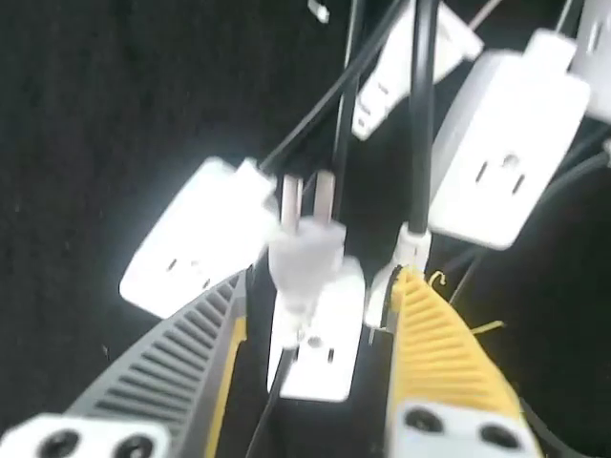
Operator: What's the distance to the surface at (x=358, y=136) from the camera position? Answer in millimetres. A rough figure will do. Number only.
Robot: 127
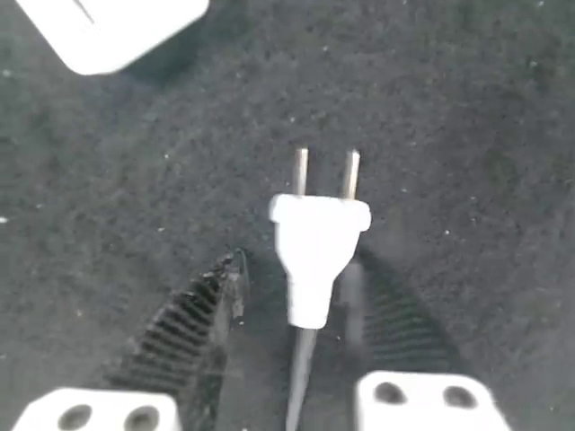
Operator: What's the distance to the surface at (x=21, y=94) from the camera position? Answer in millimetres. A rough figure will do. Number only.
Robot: 92
